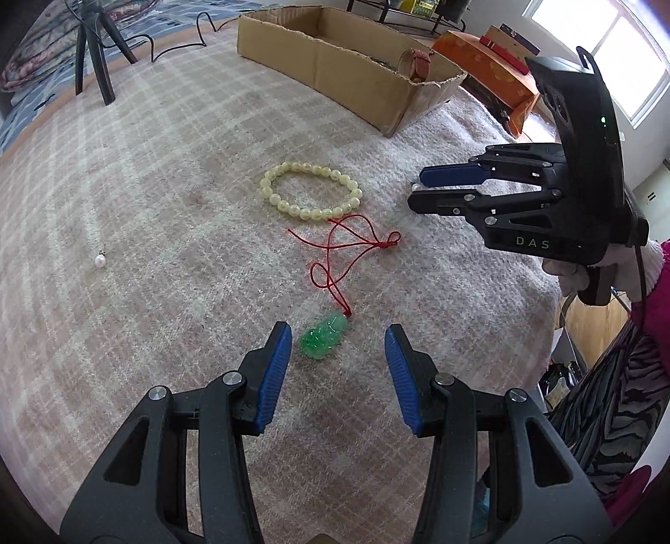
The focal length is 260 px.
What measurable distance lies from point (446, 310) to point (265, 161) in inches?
6.90

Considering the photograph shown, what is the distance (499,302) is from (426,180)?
0.401 feet

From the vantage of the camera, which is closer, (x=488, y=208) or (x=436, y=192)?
(x=488, y=208)

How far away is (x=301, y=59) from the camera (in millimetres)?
200

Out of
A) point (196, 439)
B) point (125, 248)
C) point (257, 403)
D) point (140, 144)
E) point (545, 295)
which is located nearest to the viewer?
point (257, 403)

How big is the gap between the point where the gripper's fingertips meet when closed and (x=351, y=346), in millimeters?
24

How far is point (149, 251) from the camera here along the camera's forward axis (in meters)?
0.139

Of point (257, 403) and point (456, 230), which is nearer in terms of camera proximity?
point (257, 403)

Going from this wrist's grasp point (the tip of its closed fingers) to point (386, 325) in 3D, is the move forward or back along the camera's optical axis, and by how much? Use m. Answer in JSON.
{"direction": "forward", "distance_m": 0.027}

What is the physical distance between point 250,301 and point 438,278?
0.131 m

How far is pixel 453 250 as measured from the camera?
193 mm

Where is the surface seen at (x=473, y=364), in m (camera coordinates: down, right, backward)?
(0.074, 0.101, -0.160)

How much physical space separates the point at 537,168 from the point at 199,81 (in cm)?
35.1

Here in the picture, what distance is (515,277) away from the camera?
0.202m

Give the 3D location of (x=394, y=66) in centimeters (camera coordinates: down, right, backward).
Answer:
(-28.7, 8.4, -28.8)

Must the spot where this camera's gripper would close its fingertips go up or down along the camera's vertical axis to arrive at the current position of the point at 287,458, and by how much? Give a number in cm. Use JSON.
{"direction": "down", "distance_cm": 7.5}

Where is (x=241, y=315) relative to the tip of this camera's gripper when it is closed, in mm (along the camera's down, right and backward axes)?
(-5, -54, -9)

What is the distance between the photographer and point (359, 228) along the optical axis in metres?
0.180

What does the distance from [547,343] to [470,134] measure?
0.890ft

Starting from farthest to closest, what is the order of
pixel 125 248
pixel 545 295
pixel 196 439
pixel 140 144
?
pixel 545 295 → pixel 140 144 → pixel 125 248 → pixel 196 439

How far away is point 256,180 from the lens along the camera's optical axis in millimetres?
177

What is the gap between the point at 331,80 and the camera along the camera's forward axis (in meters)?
0.203

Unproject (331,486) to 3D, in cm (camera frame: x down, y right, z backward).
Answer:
(13.2, -0.3, -11.1)

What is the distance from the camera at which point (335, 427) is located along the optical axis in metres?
0.127

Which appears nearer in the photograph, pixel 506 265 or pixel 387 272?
pixel 387 272

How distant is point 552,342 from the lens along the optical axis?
188mm

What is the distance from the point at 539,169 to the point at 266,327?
0.723 feet
